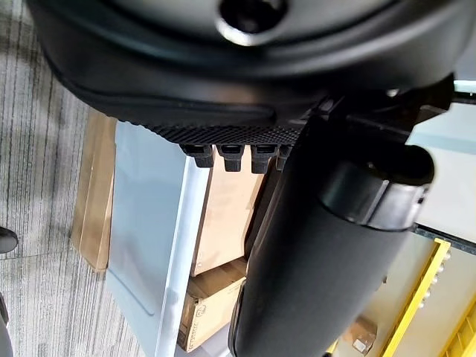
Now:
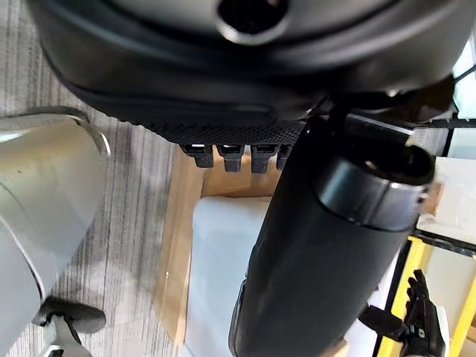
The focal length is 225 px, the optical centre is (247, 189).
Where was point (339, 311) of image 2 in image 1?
on the gripper
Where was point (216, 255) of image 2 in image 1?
[139, 169]
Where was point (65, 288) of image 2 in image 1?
out of view
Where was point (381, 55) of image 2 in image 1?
on the gripper
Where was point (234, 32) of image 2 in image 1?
moved
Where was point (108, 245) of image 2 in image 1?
[11, 164]
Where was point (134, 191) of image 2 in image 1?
[42, 105]
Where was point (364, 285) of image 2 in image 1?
on the gripper
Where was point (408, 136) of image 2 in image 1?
on the gripper
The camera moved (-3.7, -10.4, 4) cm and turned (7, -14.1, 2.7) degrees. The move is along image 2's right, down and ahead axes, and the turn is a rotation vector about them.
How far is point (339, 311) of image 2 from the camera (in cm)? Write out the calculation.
Same point in image 1: it moves with the camera, so can't triangulate
Depth ≈ 6.8 cm
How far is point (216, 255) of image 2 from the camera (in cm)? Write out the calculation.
Same point in image 1: (139, 169)
Lens distortion: small
Corrected for the turn = (139, 169) rotated by (-7, 14.1, -2.7) degrees = (201, 201)
Shift in y = 201 - 255 = -54 px
Pixels from centre = 201 - 189 = 12 px
Depth = (focal length · move down - pixels from centre · move ahead) / shift = (225 · (-10.4) - 12 · 4) / (-54) = (-2340 - 48) / (-54) = -2388 / (-54) = 44.2 cm
